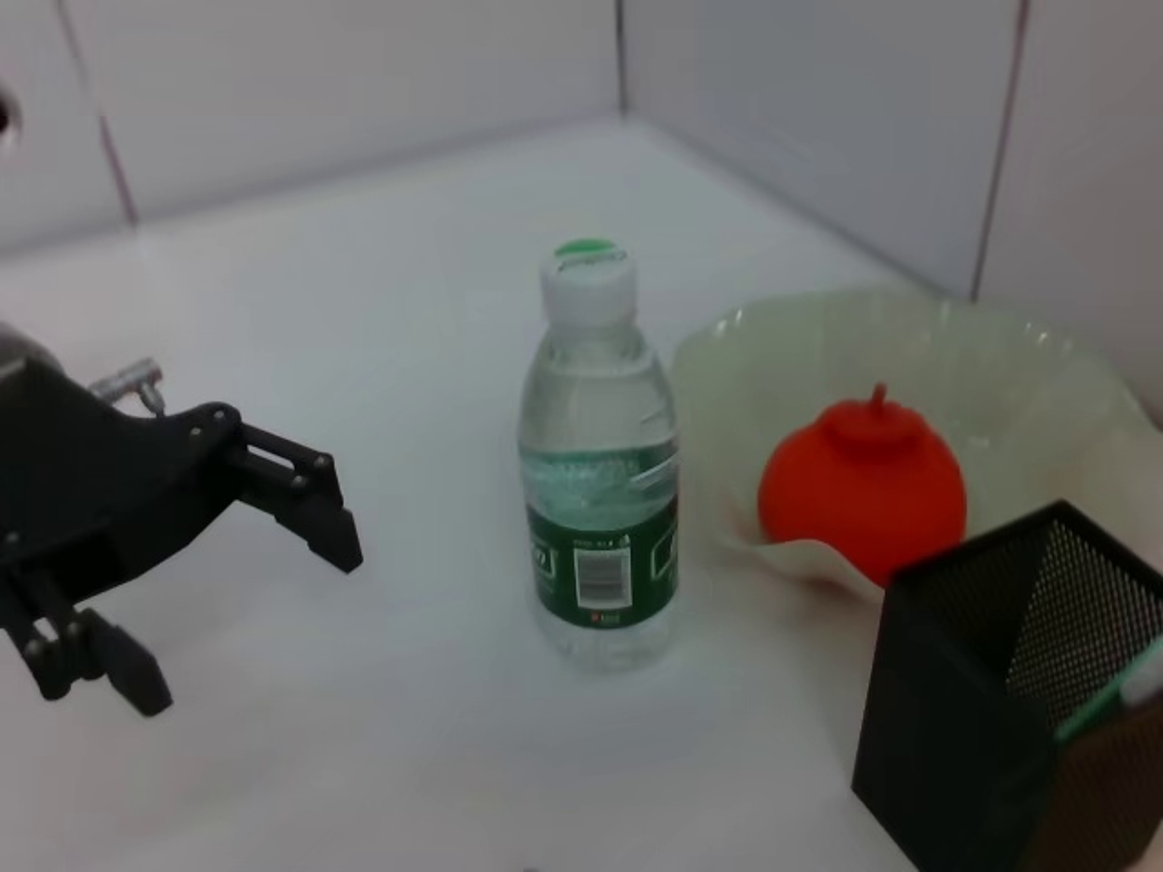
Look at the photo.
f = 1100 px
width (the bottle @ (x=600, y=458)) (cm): 5.7
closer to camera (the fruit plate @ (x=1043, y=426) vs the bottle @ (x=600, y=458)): bottle
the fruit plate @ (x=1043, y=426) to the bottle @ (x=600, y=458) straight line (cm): 24.8
